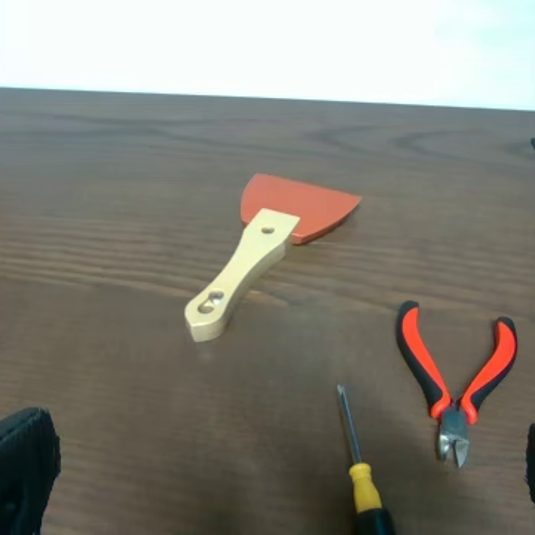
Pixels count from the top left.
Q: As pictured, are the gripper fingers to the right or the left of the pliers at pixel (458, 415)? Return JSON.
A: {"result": "left"}
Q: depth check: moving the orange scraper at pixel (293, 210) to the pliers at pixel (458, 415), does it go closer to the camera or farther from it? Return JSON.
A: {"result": "closer"}
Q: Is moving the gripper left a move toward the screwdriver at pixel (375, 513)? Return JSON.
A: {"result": false}
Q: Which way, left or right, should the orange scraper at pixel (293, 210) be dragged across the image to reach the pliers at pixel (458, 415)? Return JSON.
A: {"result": "right"}
